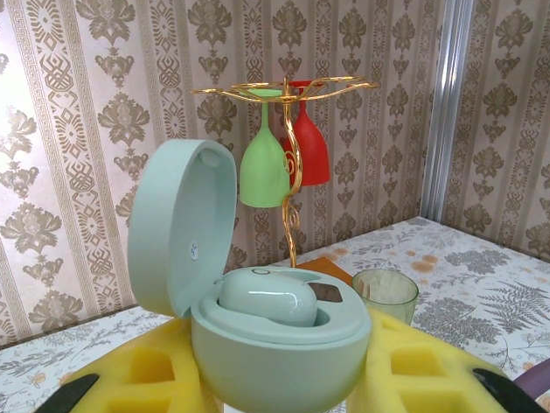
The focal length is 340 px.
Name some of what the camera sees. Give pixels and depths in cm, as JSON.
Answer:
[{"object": "open case", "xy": [275, 356], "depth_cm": 5.7}]

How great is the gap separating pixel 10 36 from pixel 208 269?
48.2cm

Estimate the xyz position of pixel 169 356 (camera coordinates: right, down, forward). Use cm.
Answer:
(-2.1, 2.9, 6.6)

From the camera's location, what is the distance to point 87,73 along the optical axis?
45.2 cm

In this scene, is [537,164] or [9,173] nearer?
[9,173]

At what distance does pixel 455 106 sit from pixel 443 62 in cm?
10.4

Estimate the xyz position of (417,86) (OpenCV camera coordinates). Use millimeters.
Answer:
(326, -275, 772)

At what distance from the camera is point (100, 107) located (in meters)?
0.471

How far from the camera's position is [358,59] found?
670 millimetres

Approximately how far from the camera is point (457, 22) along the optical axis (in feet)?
2.437

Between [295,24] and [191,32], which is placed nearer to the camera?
[191,32]

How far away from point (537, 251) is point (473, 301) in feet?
0.971

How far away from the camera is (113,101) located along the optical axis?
476mm

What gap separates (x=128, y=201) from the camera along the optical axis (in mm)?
524

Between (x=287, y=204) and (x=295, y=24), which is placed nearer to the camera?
(x=287, y=204)

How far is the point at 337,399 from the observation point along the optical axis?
6.4 centimetres

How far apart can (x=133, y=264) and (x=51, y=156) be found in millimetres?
489

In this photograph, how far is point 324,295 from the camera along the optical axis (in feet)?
0.269
